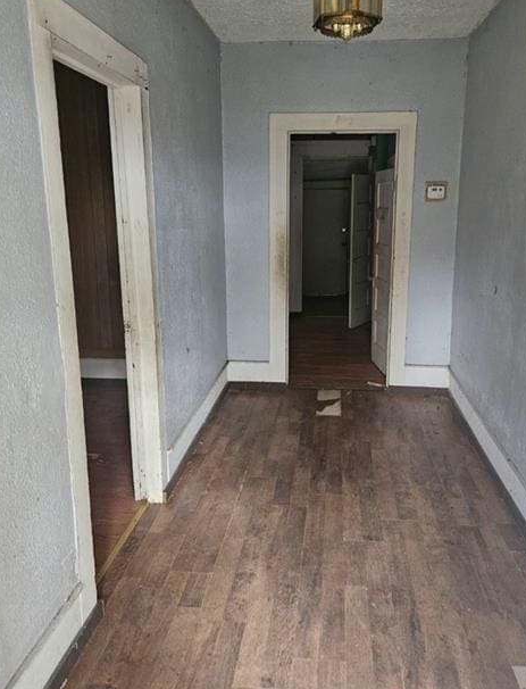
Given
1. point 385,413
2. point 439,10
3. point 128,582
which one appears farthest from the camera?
point 385,413

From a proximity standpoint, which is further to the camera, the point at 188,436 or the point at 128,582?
the point at 188,436

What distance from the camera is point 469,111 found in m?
3.55

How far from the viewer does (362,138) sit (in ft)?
23.5

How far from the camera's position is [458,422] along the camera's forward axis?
143 inches

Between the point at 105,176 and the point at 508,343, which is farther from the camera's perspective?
the point at 105,176

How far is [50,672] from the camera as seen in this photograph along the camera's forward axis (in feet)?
5.49

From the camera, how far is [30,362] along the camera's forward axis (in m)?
1.52

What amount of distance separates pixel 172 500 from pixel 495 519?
1596mm

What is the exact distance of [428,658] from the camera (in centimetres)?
178

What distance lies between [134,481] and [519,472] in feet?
6.25

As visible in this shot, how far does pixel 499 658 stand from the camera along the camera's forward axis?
5.83ft

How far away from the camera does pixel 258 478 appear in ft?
9.74

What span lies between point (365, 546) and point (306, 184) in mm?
6970

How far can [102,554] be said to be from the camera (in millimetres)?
2346

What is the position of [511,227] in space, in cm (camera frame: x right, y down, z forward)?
(128, -60, 263)

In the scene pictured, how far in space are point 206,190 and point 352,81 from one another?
139cm

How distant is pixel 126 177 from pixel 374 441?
2160 mm

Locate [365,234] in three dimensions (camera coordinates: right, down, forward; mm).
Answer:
(1227, -1316, 6214)

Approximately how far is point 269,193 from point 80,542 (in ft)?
9.65

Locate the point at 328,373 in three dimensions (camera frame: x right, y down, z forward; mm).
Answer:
(590, 253, 4695)

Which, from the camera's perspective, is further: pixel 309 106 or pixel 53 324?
pixel 309 106

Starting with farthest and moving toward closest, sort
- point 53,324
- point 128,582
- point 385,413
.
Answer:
point 385,413, point 128,582, point 53,324
